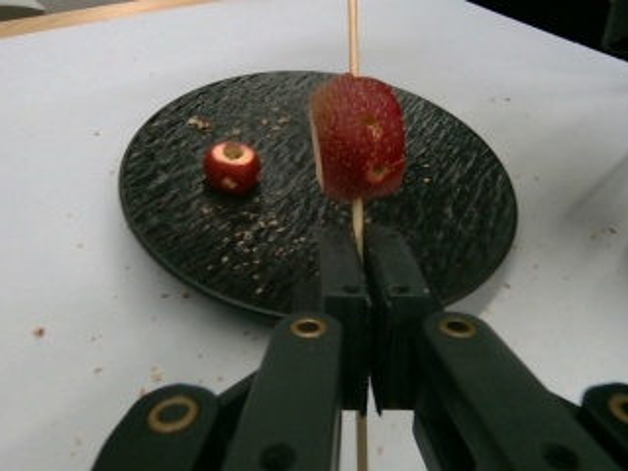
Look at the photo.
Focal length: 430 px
> How far from the camera would you say the plate near x=191, y=234 is?
19.4 cm
> Nearer to camera: the spot at pixel x=299, y=342, or the spot at pixel x=132, y=173?
The spot at pixel x=299, y=342
> how far away is the spot at pixel x=10, y=173 from the camera in this shot
23.7 cm
> Which one is closer up, the spot at pixel x=89, y=438 or the spot at pixel x=570, y=197?
The spot at pixel x=89, y=438
> Tell me how far it is between the spot at pixel x=570, y=197 and the plate near x=191, y=234.
23.2 cm
> Is the spot at pixel x=224, y=352 nearer to the point the photo was taken from than the spot at pixel x=167, y=85? (yes/no)
Yes
